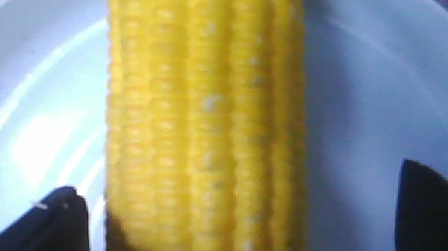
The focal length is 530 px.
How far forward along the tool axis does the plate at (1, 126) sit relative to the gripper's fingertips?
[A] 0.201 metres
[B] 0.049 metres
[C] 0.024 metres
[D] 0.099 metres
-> B
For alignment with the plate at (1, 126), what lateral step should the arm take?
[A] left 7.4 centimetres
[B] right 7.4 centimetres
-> A
